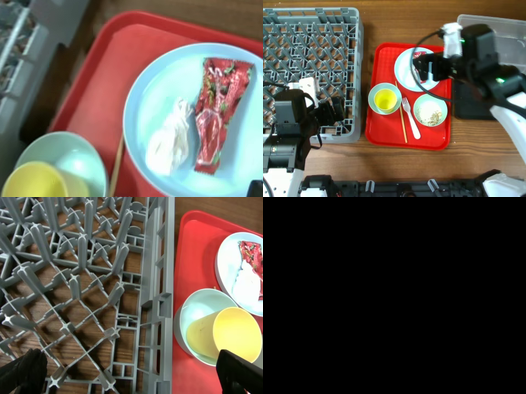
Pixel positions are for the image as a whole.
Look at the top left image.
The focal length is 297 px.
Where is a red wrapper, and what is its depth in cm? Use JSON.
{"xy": [216, 108], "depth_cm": 33.2}
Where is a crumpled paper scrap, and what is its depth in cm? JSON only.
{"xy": [170, 140], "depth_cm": 34.0}
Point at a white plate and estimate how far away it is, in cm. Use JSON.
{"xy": [254, 140], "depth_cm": 31.7}
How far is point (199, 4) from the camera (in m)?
0.397
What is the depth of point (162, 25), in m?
0.394
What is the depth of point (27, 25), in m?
0.382
